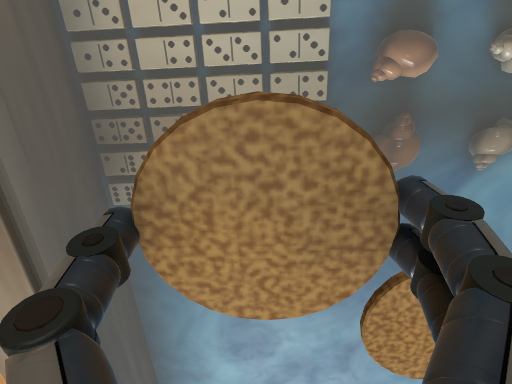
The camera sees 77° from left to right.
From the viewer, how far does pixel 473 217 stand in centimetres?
8.4

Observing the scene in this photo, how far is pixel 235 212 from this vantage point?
0.108 metres

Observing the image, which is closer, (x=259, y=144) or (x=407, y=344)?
(x=259, y=144)

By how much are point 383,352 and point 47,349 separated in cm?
19.0

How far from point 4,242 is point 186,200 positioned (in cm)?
13.2

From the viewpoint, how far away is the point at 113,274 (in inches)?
3.70

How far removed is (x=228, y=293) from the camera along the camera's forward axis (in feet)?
0.418

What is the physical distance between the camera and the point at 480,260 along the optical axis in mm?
69

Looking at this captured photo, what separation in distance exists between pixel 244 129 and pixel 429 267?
6.9cm

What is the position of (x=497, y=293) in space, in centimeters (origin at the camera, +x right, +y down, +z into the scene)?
(4.6, 1.9, 6.1)

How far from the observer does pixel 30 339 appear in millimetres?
67

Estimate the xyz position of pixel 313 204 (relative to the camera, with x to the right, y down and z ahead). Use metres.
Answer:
(0.019, 0.004, 0.106)

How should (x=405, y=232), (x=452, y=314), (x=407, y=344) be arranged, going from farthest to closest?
(x=407, y=344) → (x=405, y=232) → (x=452, y=314)

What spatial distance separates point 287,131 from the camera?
0.308 ft

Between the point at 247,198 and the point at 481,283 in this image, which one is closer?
the point at 481,283

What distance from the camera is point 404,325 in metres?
0.186

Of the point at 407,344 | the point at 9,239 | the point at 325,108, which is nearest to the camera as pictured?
the point at 325,108

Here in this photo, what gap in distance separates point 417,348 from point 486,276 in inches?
6.22

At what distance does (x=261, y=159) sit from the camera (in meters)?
0.098

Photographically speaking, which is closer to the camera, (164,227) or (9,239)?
(164,227)

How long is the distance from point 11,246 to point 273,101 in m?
0.170

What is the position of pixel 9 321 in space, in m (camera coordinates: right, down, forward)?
(-0.055, 0.029, 0.072)

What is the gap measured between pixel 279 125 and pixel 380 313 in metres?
0.141
